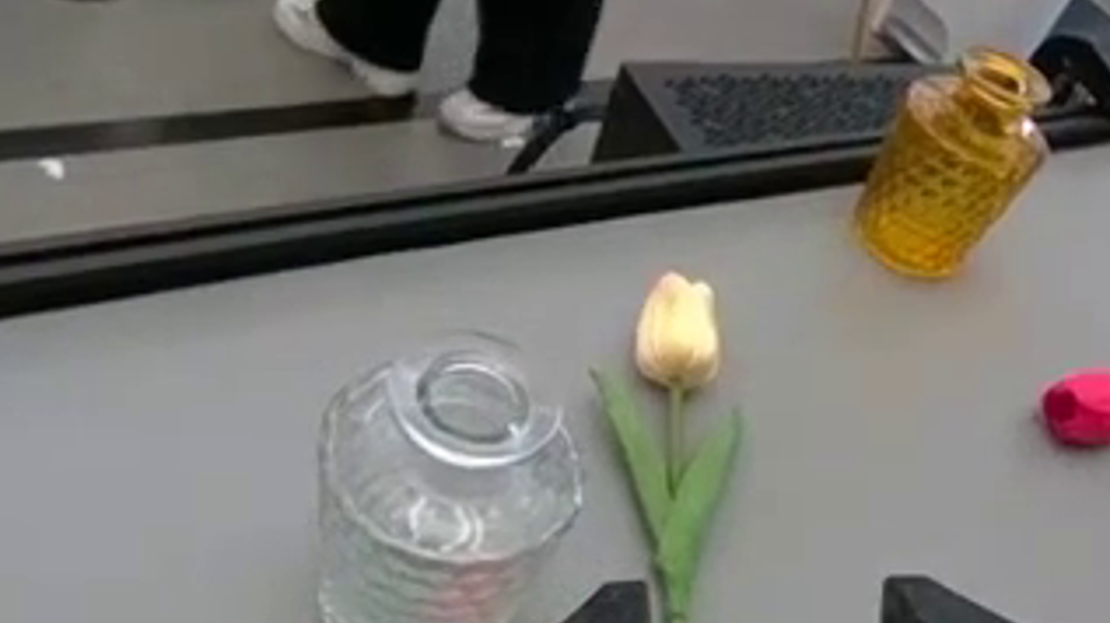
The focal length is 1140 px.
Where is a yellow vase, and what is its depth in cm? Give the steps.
Location: (957, 162)
Edge pixels: (899, 275), (1009, 56)
Span in the image = √((1009 − 899)² + (275 − 56)²) = 245 px
Actual span ≈ 11.1 cm
Distance = focal length × actual span ÷ span in the image = 1140 × 11.1 ÷ 245 = 51.6 cm
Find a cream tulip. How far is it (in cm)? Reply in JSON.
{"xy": [674, 330], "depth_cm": 44.2}
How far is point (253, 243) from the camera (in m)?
0.419
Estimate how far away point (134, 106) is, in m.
1.756
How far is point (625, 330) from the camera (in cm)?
46.9
